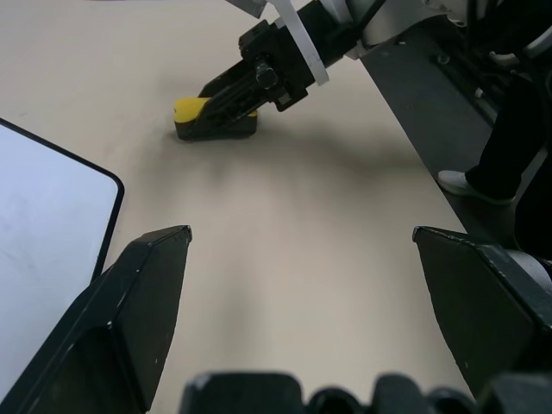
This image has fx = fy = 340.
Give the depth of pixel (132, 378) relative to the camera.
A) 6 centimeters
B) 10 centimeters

A)

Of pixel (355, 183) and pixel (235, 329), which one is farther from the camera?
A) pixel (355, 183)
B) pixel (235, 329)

A)

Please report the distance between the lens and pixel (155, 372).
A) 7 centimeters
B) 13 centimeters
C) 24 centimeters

A)

